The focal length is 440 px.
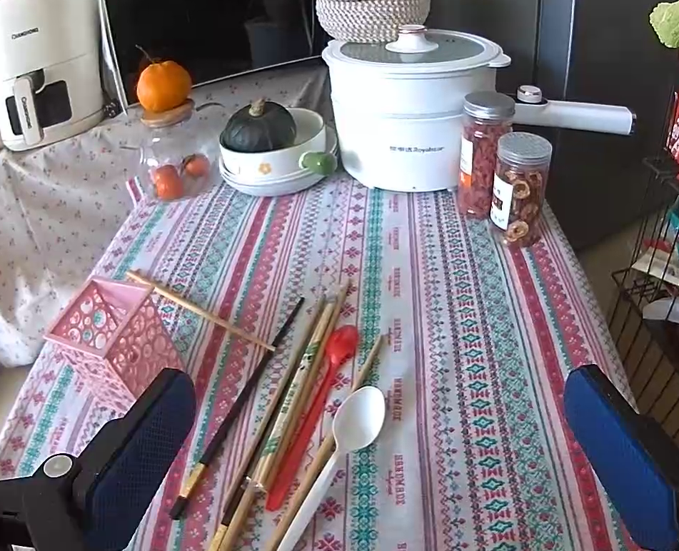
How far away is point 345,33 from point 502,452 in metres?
0.53

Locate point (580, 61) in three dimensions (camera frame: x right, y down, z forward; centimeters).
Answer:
(36.7, -32.9, 54.4)

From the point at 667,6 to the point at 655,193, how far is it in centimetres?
81.8

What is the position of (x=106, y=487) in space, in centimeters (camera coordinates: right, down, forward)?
(-4.6, 4.2, 7.0)

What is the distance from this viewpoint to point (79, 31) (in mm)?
584

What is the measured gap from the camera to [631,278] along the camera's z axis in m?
0.52

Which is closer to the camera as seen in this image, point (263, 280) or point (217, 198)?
point (263, 280)

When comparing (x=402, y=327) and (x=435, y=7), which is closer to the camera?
(x=402, y=327)

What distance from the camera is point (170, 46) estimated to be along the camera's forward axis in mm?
604

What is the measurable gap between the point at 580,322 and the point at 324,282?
26.2 centimetres

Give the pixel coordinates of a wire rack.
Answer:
[656, 311]

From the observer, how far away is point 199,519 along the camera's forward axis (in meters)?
0.28

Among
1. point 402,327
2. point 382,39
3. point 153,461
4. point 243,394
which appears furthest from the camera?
point 382,39

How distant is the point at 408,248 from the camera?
1.605 ft

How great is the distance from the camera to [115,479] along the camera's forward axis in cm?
7.3

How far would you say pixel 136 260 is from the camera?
0.52 meters

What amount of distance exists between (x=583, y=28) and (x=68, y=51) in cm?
84.6

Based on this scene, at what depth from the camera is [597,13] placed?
0.50m
